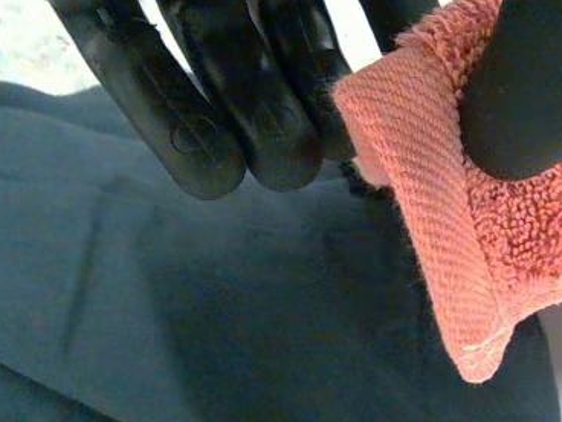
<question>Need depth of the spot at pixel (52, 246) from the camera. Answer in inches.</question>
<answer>~7.9 in.</answer>
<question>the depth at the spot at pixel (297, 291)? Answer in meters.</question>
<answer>~0.197 m.</answer>
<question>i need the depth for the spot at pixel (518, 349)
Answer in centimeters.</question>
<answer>~17.3 cm.</answer>
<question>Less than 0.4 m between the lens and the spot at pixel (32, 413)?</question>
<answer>Yes.</answer>
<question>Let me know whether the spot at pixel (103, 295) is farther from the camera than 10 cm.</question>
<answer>Yes.</answer>
